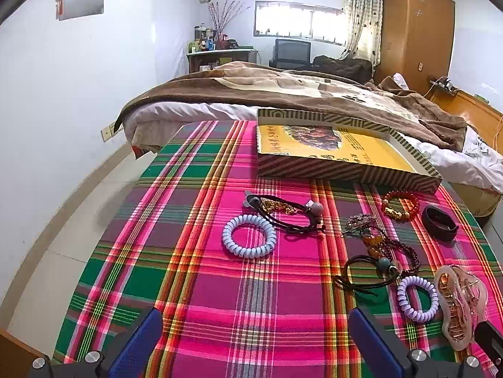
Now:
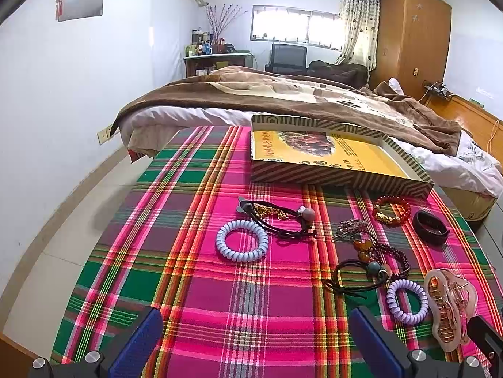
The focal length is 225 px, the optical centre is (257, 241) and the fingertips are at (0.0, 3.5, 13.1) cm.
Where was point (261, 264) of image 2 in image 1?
[269, 260]
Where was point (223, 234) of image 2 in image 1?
[229, 229]
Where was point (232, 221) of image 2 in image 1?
[239, 215]
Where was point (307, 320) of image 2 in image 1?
[316, 317]
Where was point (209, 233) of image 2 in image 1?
[215, 229]
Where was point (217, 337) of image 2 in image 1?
[224, 336]
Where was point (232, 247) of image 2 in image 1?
[239, 242]
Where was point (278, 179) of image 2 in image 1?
[285, 173]
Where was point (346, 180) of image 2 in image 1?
[354, 175]
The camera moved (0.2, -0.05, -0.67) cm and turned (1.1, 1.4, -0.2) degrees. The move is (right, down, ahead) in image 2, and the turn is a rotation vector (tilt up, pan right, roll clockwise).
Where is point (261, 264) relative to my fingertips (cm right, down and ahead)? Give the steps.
In image 1: (269, 260)
Lens distortion: small
With the camera's turn undone = (269, 260) rotated by (-1.1, -1.4, 0.2) degrees = (263, 264)
Shift in x = 263 - 261 = 2 px, too small to triangulate
Depth ≈ 21.5 cm
Right of the camera = (x - centre x) × depth / focal length = (261 - 257) × 21.5 / 225 = 0.4 cm
Down from the camera = (y - centre y) × depth / focal length = (264 - 241) × 21.5 / 225 = 2.2 cm
Offset = (right, down, depth) - fingertips = (0.4, 2.2, 21.5) - (0.0, 3.5, 13.1) = (0.4, -1.3, 8.4) cm
Would the fingertips close on that exact spot? no
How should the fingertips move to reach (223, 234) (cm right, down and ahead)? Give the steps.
In image 1: (229, 229)
Lens distortion: small
With the camera's turn undone = (229, 229) rotated by (-1.1, -1.4, 0.2) degrees = (223, 233)
Shift in y = 233 - 234 = -1 px, too small to triangulate
Depth ≈ 22.9 cm
Right of the camera = (x - centre x) × depth / focal length = (223 - 257) × 22.9 / 225 = -3.5 cm
Down from the camera = (y - centre y) × depth / focal length = (234 - 241) × 22.9 / 225 = -0.7 cm
Offset = (right, down, depth) - fingertips = (-3.5, -0.7, 22.9) - (0.0, 3.5, 13.1) = (-3.5, -4.2, 9.8) cm
Would the fingertips close on that exact spot? no
